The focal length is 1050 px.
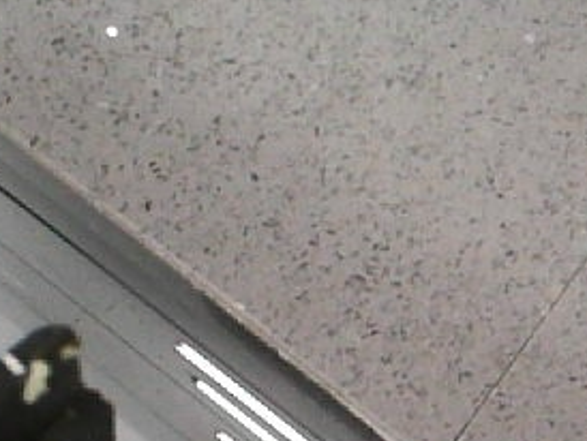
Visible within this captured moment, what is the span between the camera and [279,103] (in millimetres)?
360

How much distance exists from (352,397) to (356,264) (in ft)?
0.14

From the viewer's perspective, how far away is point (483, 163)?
1.148 ft

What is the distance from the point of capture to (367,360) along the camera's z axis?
1.069 ft

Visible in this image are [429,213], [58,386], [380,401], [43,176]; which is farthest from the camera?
[43,176]

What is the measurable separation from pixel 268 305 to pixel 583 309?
0.324ft

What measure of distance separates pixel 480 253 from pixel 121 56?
14.1 centimetres

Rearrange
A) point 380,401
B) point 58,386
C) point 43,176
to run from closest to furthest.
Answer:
1. point 58,386
2. point 380,401
3. point 43,176

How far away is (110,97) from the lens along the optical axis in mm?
362

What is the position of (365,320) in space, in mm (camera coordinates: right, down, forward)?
(22, 31, 331)

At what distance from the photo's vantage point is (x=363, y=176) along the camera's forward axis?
349 mm

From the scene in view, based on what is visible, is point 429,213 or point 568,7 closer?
point 429,213

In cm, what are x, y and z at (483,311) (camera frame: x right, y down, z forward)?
(5.9, 2.9, 33.1)

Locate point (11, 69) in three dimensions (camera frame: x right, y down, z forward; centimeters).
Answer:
(-9.5, -5.2, 36.7)

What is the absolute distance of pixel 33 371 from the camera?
0.10 m

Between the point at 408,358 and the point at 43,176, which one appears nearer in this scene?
the point at 408,358

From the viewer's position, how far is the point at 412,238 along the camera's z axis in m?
0.34

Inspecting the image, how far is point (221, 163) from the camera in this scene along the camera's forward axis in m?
0.35

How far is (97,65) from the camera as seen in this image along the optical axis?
36.7 cm

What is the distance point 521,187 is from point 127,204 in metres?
0.13

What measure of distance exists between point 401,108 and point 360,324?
0.08 meters

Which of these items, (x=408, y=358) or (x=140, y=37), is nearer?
(x=408, y=358)

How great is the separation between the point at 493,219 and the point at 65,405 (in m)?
0.25
